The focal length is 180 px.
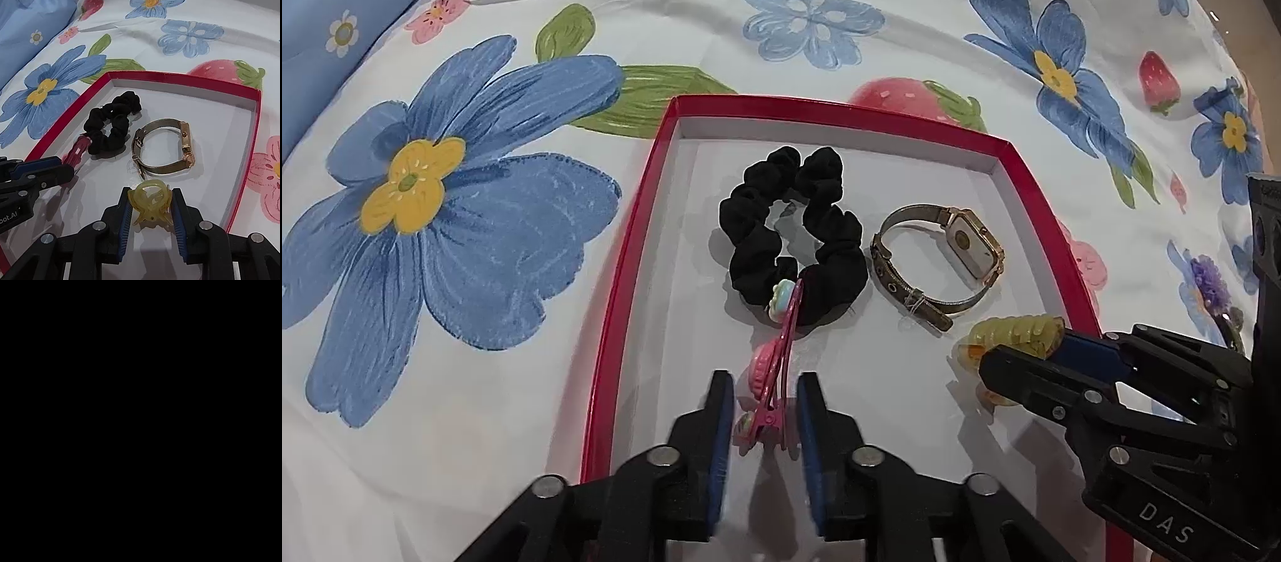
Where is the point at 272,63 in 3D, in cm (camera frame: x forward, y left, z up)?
(17.2, -17.8, 10.9)

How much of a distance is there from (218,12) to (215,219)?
343 mm

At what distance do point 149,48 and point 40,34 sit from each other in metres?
0.407

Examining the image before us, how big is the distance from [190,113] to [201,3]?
0.266 m

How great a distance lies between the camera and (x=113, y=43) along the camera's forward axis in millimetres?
320

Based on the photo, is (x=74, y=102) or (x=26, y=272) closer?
(x=26, y=272)

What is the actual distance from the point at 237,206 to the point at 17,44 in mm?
639

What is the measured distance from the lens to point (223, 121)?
0.531 ft

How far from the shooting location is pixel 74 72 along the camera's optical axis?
11.75 inches

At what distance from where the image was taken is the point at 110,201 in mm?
146

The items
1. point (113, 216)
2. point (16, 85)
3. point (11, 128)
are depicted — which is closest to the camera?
point (113, 216)

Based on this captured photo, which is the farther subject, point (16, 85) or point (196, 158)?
point (16, 85)

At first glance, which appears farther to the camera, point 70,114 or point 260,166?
point 70,114

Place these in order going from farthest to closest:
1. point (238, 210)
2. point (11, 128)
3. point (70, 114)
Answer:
point (11, 128) > point (70, 114) > point (238, 210)

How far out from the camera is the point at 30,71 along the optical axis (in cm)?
39.1

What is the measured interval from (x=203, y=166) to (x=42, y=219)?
0.551ft

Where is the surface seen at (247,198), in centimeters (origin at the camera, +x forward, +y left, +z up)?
(11.2, -8.3, -4.5)

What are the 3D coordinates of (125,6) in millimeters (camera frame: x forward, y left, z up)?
(351, 42, 340)

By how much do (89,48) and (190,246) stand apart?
0.398m

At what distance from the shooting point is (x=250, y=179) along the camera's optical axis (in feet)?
0.391

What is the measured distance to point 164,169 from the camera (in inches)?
5.50

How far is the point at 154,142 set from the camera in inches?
6.72

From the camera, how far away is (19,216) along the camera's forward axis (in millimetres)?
87
